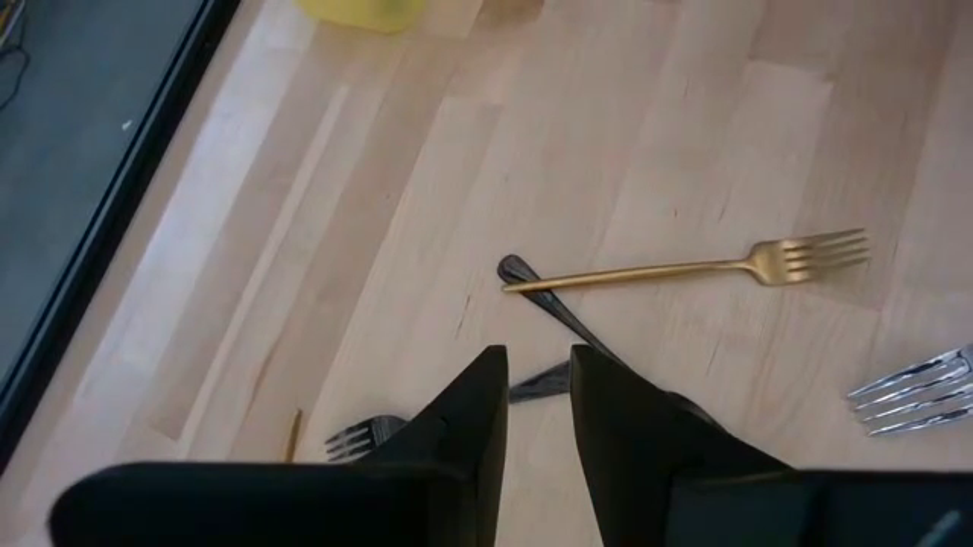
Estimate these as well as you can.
Input: To centre the gold fork @ 792,260 in the shot, which way should the camera pan, left or right? Format: JSON
Output: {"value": "right"}
Input: In pixel coordinates where y counts downward from the top row, which of the gold fork @ 792,260 or the silver fork @ 917,400 has the larger y value? Format: JSON
Output: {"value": "the silver fork"}
Input: Does a band rising from the image's bottom edge touch the silver fork @ 917,400 before it touches the gold fork @ 792,260? Format: JSON
Output: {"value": "yes"}
